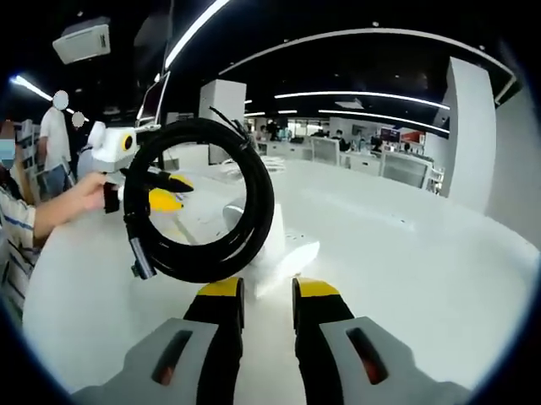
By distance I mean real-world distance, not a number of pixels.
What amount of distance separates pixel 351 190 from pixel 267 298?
1.397 ft

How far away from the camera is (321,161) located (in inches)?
93.52

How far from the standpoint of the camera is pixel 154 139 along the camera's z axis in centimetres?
8.2

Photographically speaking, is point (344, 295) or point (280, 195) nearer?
point (344, 295)

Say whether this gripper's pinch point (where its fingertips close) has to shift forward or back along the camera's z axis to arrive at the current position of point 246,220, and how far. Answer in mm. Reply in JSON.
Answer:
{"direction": "back", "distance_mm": 30}

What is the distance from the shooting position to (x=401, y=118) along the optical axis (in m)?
3.985

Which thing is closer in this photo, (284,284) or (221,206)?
(284,284)

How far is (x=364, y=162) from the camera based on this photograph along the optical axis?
1977 millimetres

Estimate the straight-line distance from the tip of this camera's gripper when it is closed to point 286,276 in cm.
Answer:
3.9

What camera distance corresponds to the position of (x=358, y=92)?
12.238ft

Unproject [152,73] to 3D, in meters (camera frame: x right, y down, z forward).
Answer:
(-2.932, -3.158, 2.891)

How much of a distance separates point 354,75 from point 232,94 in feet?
10.747

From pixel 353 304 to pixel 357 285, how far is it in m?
0.026

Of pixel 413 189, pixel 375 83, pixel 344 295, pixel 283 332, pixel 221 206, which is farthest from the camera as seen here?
pixel 375 83

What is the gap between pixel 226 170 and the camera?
51.7cm

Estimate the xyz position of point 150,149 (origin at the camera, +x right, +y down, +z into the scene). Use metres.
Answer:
(-0.068, -0.029, 0.083)

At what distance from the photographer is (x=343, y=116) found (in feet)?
16.170

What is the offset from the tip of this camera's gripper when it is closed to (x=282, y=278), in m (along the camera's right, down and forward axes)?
(0.001, 0.020, 0.030)

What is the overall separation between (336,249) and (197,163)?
2128 mm

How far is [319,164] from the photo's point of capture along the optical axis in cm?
90.0

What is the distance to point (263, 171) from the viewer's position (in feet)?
0.319

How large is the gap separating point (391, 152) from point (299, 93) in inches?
169.87

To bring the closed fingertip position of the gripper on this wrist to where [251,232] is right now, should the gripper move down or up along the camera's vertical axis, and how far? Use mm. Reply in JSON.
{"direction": "up", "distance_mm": 37}

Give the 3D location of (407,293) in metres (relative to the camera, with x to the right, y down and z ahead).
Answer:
(0.144, 0.099, 0.126)

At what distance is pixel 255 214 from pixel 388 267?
0.597 feet

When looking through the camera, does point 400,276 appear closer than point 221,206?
Yes

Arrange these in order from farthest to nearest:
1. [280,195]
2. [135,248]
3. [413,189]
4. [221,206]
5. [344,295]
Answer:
[413,189], [280,195], [221,206], [344,295], [135,248]
